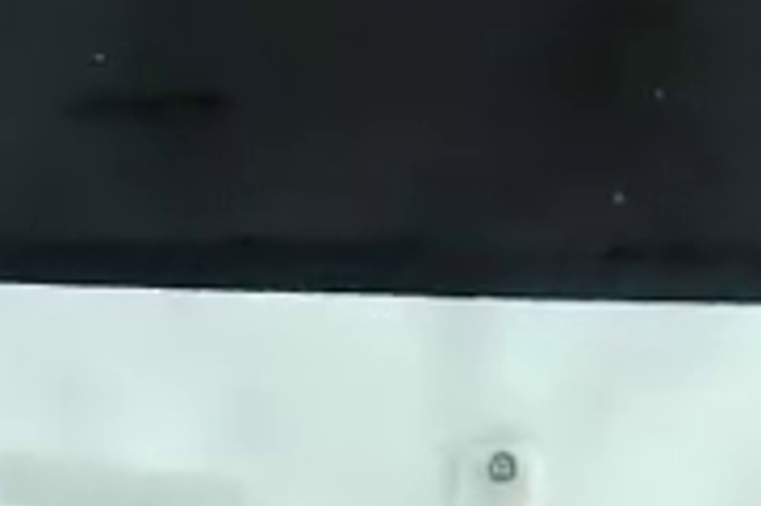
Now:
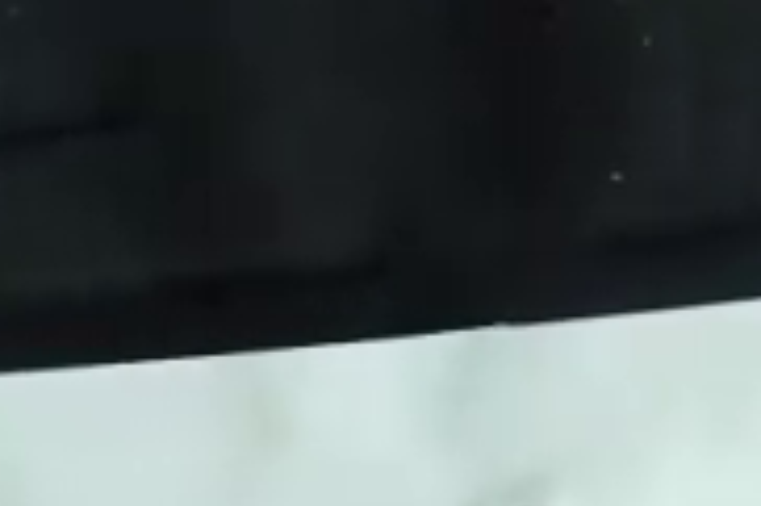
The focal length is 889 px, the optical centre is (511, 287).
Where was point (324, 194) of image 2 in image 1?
[372, 177]
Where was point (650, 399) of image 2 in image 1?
[620, 375]
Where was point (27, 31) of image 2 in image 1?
[144, 13]
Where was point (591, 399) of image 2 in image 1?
[570, 368]
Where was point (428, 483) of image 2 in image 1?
[421, 421]
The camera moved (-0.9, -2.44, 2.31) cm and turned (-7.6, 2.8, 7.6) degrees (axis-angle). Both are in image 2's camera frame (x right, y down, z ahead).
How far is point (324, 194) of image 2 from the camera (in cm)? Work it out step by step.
Match in image 1: (372, 177)
Lens distortion: small
Without the rotation = (372, 177) rotated by (7.6, -2.8, -7.6) degrees = (301, 76)
Shift in y = 76 - 194 = -118 px
Pixels from centre = 76 - 287 = -211 px
Depth = (focal length * move down - pixels from centre * move ahead) / shift = (889 * (-2.44) - (-211) * 2.31) / (-118) = (-2169.16 - (-487.41)) / (-118) = -1681.75 / (-118) = 14.3 cm
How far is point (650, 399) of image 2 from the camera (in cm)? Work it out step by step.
Match in image 1: (620, 375)
Lens distortion: small
Without the rotation = (620, 375) rotated by (7.6, -2.8, -7.6) degrees = (579, 245)
Shift in y = 245 - 399 = -154 px
Pixels from centre = 245 - 287 = -42 px
Depth = (focal length * move down - pixels from centre * move ahead) / shift = (889 * (-2.44) - (-42) * 2.31) / (-154) = (-2169.16 - (-97.02)) / (-154) = -2072.14 / (-154) = 13.5 cm
